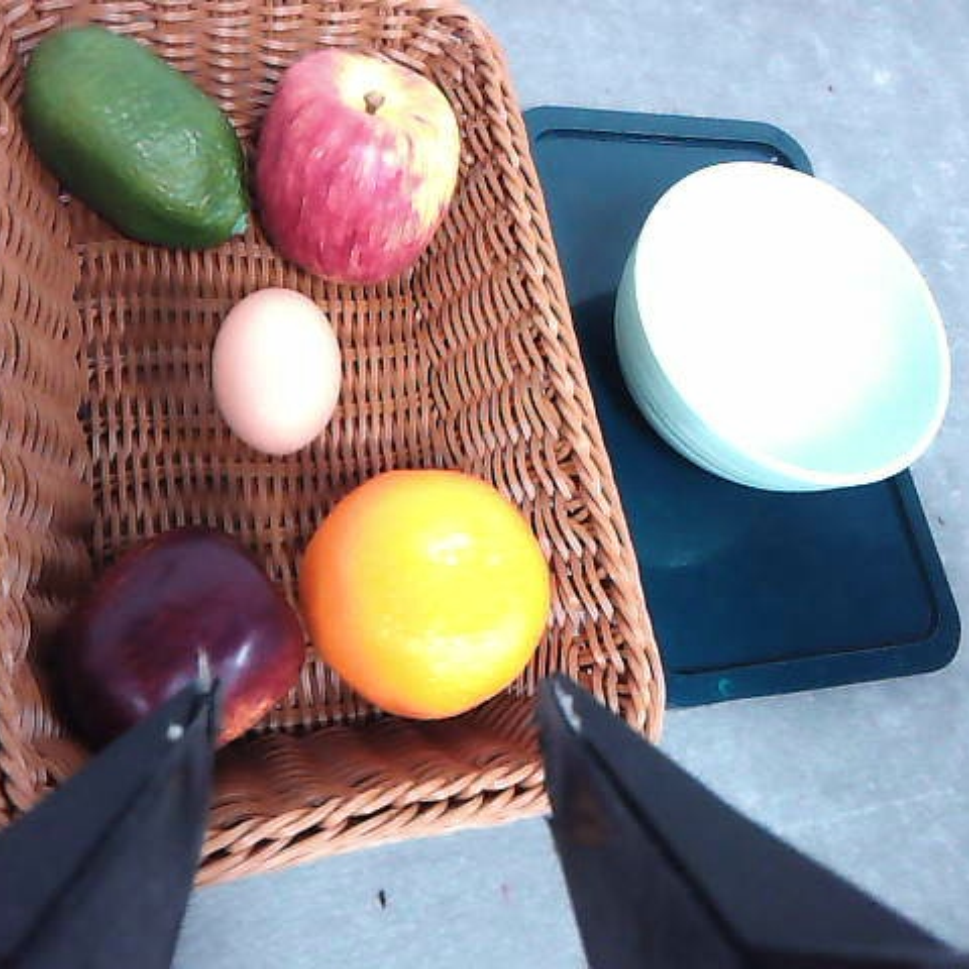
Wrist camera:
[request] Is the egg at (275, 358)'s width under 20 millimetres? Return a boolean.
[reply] False
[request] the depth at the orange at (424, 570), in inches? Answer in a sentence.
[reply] The distance between the lens and the orange at (424, 570) is 10.4 inches.
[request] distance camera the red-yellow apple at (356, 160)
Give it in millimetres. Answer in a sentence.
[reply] Looking through the camera, the red-yellow apple at (356, 160) is about 297 millimetres away.
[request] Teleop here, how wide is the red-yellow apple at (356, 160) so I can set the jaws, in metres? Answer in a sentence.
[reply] The span of the red-yellow apple at (356, 160) from edge to edge is 0.067 metres.
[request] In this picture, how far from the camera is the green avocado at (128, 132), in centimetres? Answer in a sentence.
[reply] The green avocado at (128, 132) appears at a camera distance of 29.6 centimetres.
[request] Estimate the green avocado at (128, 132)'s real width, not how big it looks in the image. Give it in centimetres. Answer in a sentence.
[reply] The real width of the green avocado at (128, 132) is roughly 5.4 centimetres.
